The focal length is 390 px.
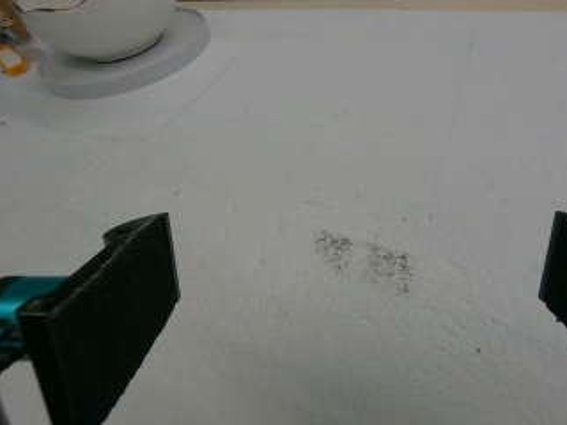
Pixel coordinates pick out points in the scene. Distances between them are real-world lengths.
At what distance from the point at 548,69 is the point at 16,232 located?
0.365 m

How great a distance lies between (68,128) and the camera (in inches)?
12.88

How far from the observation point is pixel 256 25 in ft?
1.313

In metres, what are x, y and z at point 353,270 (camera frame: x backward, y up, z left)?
(-0.178, -0.027, -0.033)

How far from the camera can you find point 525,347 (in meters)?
0.138

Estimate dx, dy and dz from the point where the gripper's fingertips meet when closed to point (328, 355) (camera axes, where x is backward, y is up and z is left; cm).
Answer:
(-4.3, -5.1, 0.0)

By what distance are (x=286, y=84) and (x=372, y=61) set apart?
2.88 inches

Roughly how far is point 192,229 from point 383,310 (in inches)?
4.49

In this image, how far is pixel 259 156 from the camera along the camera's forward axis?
0.250 metres

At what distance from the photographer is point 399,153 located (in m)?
0.226

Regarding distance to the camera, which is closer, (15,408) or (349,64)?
(15,408)

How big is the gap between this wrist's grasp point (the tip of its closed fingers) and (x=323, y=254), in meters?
0.078

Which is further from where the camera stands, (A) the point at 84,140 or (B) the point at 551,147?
(A) the point at 84,140

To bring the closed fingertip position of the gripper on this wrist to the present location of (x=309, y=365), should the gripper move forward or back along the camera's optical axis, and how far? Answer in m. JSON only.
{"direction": "forward", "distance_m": 0.042}

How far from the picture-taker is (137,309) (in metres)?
0.081

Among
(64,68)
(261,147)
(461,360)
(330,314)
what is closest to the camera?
(461,360)

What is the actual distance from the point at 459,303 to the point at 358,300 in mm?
42

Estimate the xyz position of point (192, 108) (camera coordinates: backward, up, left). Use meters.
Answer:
(-0.309, 0.081, 0.071)

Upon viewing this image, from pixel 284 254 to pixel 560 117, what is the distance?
18.7 centimetres

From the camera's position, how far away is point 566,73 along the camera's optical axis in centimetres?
24.6

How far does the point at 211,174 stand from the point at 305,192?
6.5 cm

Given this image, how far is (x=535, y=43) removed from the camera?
280 millimetres

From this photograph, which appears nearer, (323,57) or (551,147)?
(551,147)

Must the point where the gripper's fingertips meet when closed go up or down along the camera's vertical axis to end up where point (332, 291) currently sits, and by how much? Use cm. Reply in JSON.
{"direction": "down", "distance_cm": 2.9}

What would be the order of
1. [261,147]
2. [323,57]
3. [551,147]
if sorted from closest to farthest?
1. [551,147]
2. [261,147]
3. [323,57]

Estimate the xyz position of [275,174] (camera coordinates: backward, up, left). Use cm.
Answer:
(-23.5, 2.3, 0.4)

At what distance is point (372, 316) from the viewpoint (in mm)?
161
